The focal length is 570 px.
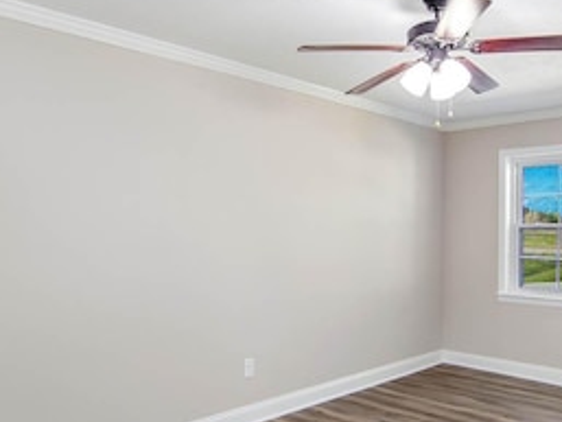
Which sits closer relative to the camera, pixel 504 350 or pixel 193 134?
pixel 193 134

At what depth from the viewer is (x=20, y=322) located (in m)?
3.21

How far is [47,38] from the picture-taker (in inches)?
132

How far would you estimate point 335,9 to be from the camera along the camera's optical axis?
302 cm

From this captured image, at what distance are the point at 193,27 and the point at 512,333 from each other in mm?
3961

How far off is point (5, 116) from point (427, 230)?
3.88m

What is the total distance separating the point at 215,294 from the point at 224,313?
16 centimetres

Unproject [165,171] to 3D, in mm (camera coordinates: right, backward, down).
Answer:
(-699, -3751, -241)

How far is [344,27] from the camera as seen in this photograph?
3.26 m

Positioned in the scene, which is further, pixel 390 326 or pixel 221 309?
pixel 390 326

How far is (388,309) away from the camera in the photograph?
5242 mm

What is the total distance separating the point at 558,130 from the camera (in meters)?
4.98

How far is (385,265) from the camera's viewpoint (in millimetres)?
5216

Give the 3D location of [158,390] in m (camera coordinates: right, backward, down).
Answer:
(-0.74, -3.71, 1.14)

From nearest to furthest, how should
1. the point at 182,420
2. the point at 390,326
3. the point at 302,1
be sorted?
the point at 302,1 → the point at 182,420 → the point at 390,326

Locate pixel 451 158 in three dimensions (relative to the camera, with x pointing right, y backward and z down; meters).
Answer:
(1.82, -5.85, -0.54)

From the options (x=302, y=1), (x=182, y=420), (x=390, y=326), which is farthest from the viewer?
(x=390, y=326)

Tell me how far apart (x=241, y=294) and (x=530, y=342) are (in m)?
2.85

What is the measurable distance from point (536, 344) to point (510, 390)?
1.90ft

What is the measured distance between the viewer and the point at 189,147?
3.87 metres

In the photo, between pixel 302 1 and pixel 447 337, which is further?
pixel 447 337

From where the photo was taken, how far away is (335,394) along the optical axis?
474cm

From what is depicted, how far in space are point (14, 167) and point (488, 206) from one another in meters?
4.16
